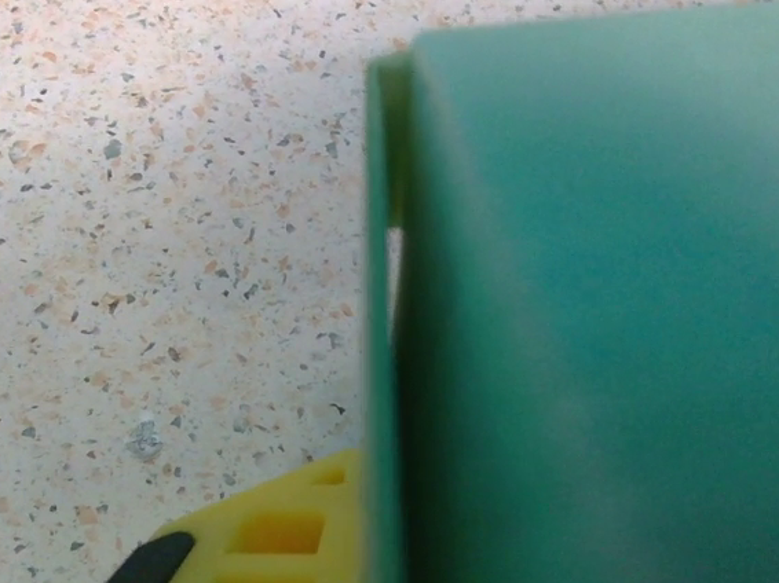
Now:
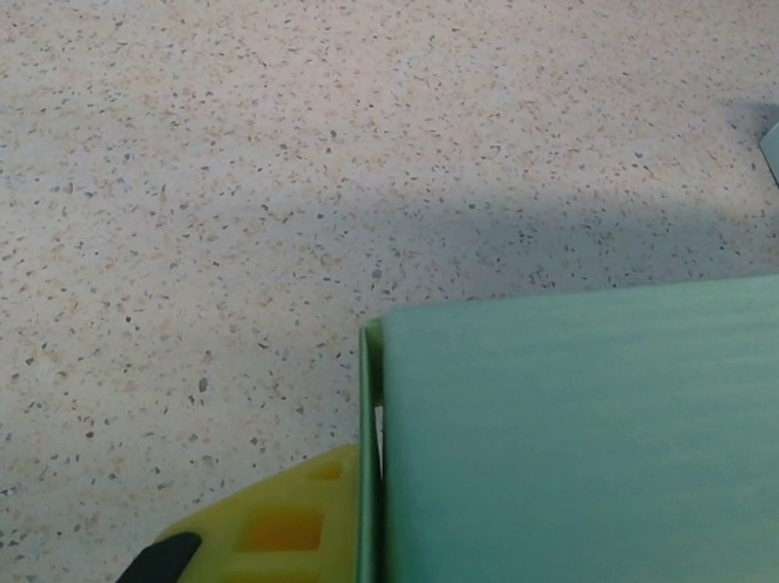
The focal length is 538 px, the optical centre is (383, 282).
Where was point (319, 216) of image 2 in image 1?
out of view
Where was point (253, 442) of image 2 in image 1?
out of view
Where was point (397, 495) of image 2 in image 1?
on the gripper
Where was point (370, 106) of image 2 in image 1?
out of view
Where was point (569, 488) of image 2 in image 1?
moved
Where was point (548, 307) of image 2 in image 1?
moved
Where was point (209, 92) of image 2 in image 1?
out of view
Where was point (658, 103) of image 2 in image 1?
out of view
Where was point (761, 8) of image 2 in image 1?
out of view
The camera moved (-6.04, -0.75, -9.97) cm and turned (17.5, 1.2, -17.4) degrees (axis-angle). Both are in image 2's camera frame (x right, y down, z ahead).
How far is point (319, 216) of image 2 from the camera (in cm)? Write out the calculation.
Same point in image 1: out of view, so can't triangulate
Depth by eye ~ 24.8 cm
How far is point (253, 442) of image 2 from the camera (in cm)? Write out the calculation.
Same point in image 1: out of view, so can't triangulate
Depth by eye ~ 19.6 cm
